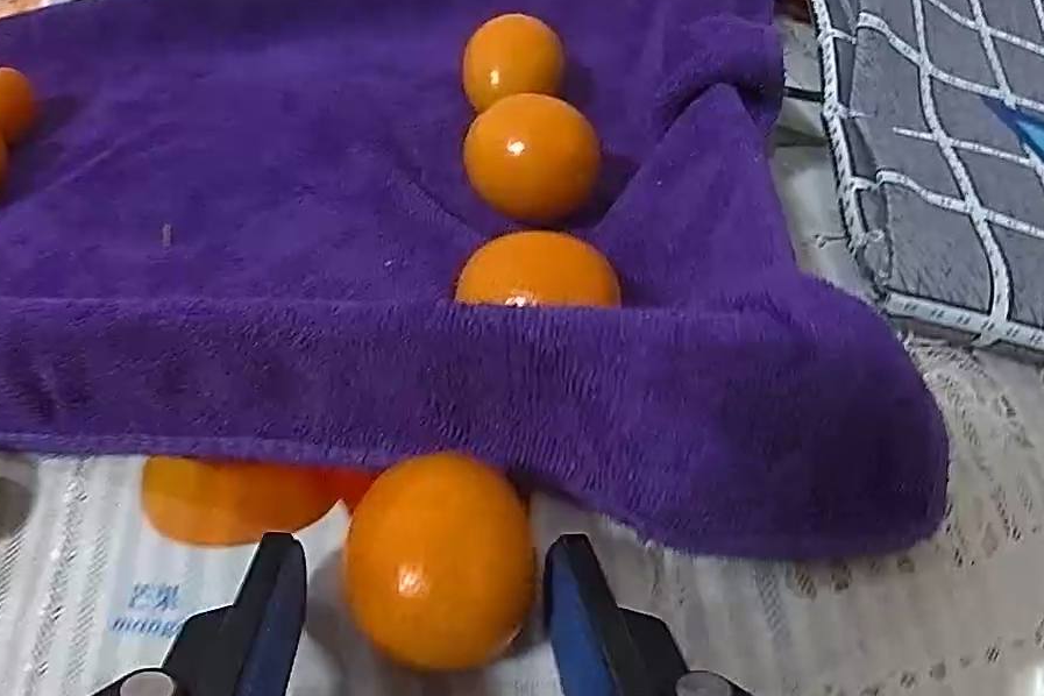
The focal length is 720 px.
(1) If the photo were a map with north at the top, would the smaller orange at (511, 54) be north of the small orange at (440, 547)?
Solution: Yes
(2) By the rule that equal-sized things look smaller with distance, which of two equal-sized objects at these positions would seem smallest, the smaller orange at (511, 54) or the small orange at (440, 547)?
Solution: The smaller orange
